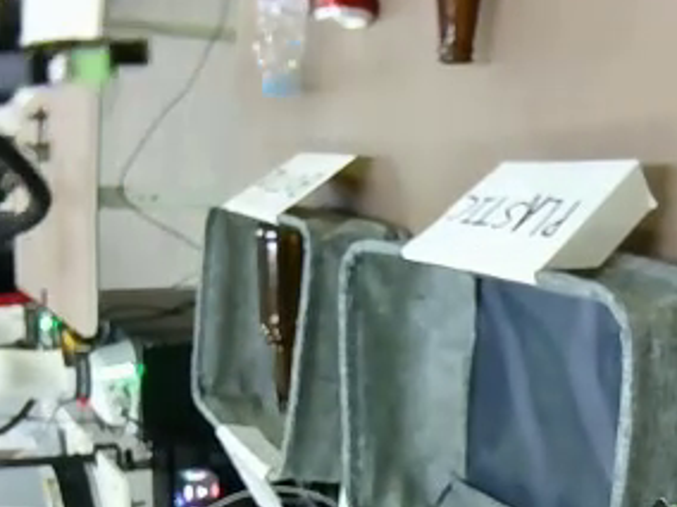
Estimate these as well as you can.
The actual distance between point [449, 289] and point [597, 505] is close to 0.20 meters.
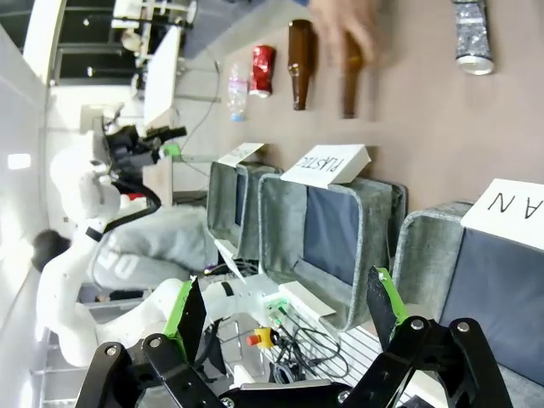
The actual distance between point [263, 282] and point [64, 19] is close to 5.99 meters.
